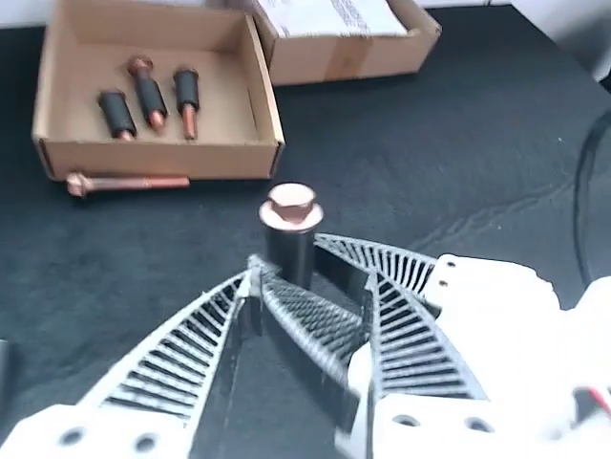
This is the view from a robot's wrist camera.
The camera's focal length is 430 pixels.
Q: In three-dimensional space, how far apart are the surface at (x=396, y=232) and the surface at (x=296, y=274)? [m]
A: 0.213 m
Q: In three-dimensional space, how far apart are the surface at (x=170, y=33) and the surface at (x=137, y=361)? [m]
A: 0.358 m
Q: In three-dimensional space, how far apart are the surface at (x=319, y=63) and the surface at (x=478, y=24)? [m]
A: 0.317 m
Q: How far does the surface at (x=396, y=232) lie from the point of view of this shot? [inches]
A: 13.4 in
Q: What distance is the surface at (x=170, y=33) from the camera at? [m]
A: 0.380 m
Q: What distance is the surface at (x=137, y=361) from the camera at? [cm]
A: 8.8 cm
